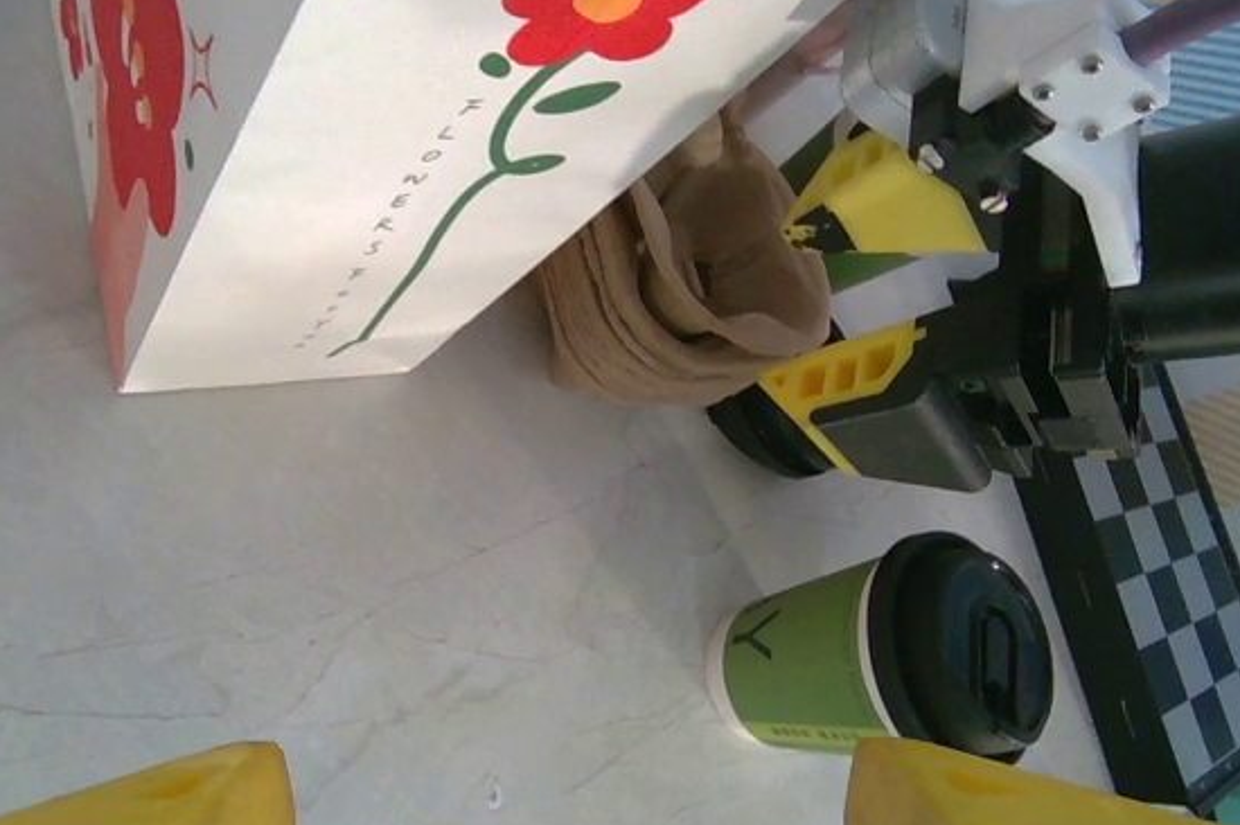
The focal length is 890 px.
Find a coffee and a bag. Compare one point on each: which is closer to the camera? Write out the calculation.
Coffee: at (844, 663), depth: about 31.8 cm
Bag: at (413, 111), depth: about 18.4 cm
Compare the depths: 18.4 < 31.8
Closer: bag
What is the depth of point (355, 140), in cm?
18.9
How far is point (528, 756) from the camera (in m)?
0.34
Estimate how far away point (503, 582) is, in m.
0.35
